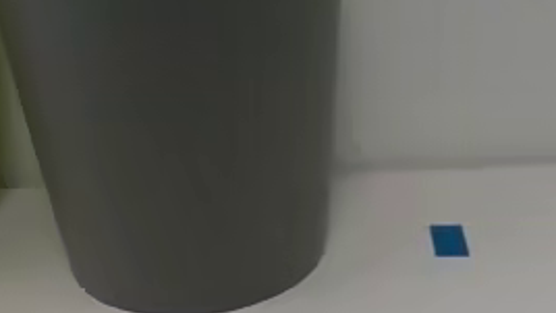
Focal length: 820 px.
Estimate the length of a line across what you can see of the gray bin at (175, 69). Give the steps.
Real size ≈ 16.1 cm
Opposite edges: (24, 105), (335, 67)
Size in the image = √((335 − 24)² + (105 − 67)²) = 313 px
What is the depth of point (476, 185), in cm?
54.1
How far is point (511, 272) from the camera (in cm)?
43.8
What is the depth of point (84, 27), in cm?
36.3
